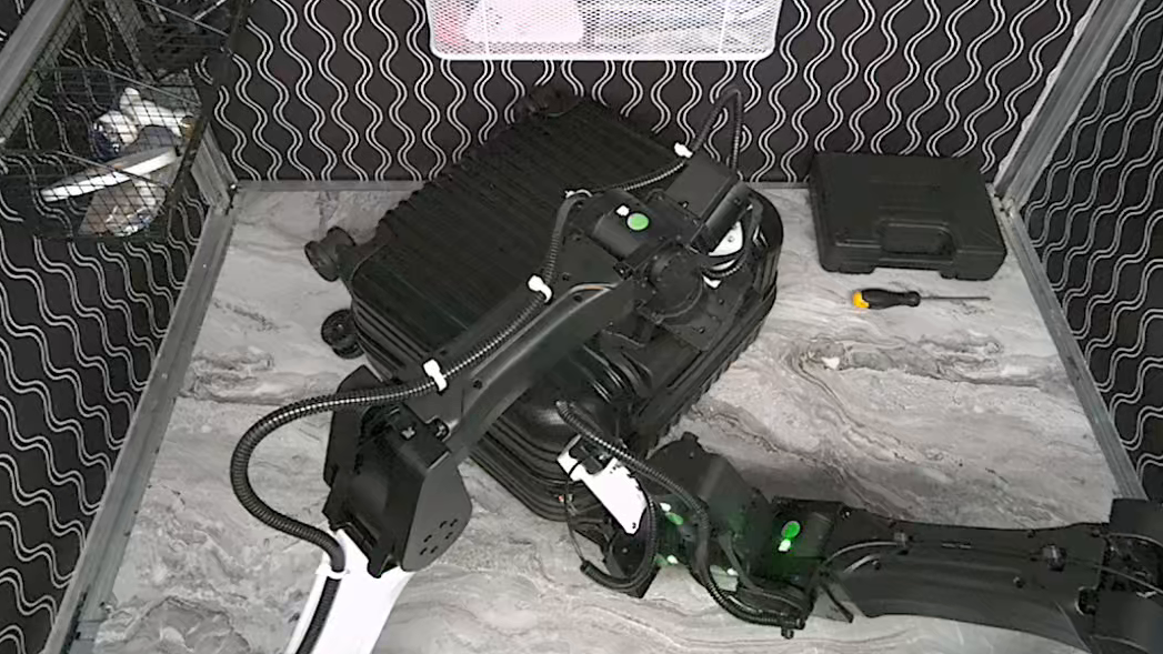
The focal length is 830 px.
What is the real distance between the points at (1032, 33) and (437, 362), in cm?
94.7
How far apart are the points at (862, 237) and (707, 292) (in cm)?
43.3
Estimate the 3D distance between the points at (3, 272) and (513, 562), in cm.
58.1
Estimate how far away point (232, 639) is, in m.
0.834
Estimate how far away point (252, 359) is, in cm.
103.5
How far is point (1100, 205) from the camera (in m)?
1.061
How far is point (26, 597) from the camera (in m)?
0.833
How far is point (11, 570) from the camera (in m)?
0.808
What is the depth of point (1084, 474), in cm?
93.4
